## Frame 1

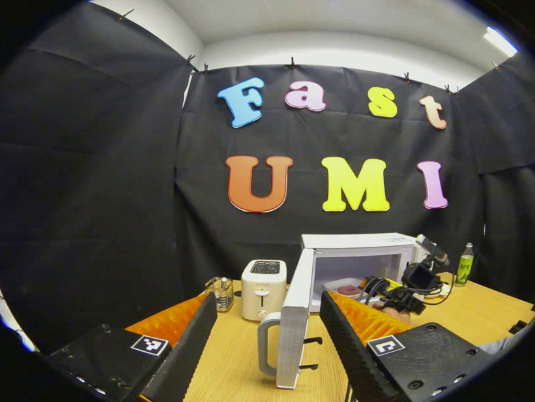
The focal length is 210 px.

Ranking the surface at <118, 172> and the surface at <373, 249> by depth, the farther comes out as the surface at <118, 172>.
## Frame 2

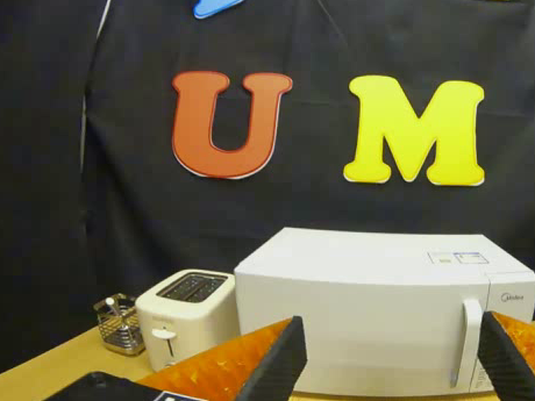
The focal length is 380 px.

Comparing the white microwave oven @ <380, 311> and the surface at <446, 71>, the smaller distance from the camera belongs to the white microwave oven @ <380, 311>.
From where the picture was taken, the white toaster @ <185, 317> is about 0.513 m away.
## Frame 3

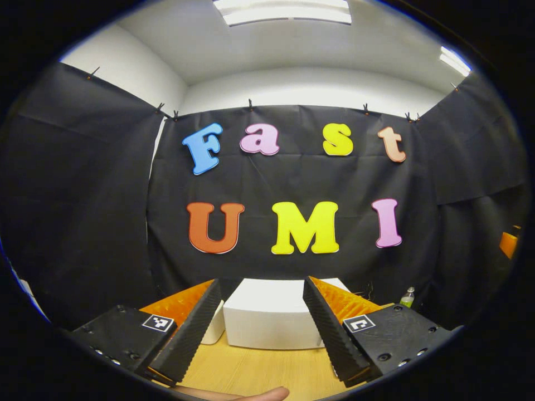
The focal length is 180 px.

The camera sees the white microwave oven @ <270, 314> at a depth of 0.410 m.
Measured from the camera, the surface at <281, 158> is 0.976 m away.
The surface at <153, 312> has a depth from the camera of 0.072 m.
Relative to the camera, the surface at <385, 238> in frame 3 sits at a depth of 0.802 m.
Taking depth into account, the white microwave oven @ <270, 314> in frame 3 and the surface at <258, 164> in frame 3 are 0.830 m apart.
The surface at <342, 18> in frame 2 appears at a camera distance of 0.855 m.
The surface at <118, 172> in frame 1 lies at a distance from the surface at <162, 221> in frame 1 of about 0.318 m.
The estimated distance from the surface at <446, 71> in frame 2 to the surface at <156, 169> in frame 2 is 0.805 m.
